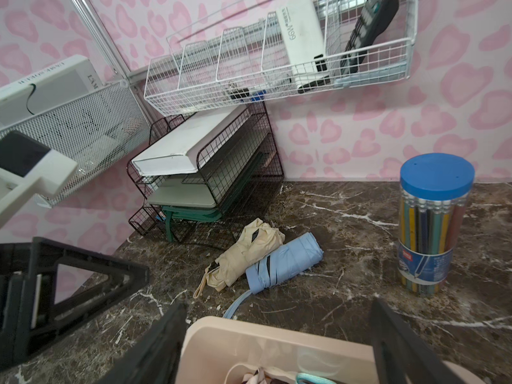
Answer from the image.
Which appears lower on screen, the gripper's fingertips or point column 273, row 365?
point column 273, row 365
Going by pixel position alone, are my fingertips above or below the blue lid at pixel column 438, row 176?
below
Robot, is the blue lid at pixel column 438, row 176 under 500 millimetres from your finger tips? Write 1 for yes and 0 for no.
1
